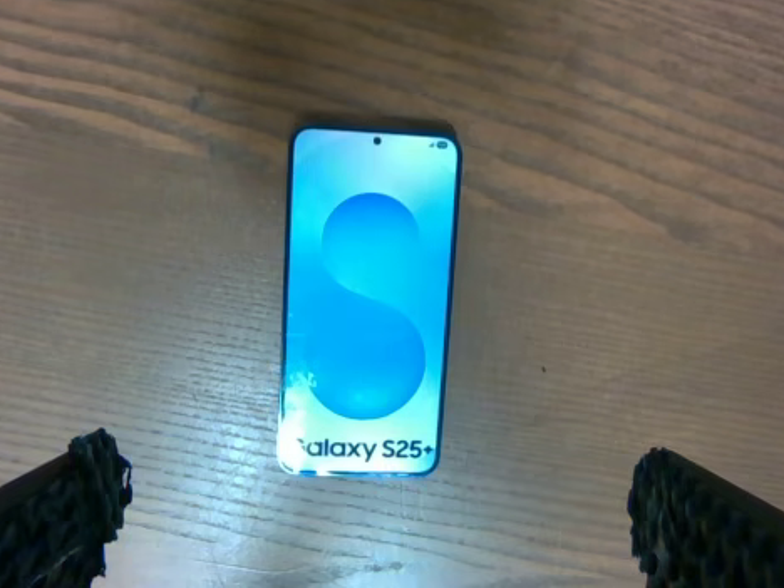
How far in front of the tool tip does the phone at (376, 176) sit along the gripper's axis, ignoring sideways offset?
approximately 16.3cm
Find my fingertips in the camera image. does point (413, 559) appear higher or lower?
lower
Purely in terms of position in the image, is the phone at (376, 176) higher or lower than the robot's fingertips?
higher
